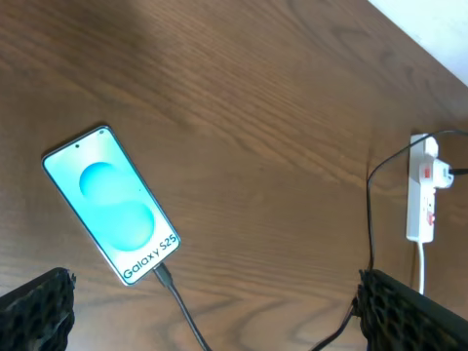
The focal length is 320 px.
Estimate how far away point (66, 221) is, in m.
0.29
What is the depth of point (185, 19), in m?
0.37
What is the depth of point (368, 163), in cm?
54.1
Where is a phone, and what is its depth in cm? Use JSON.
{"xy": [92, 172], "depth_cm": 29.3}
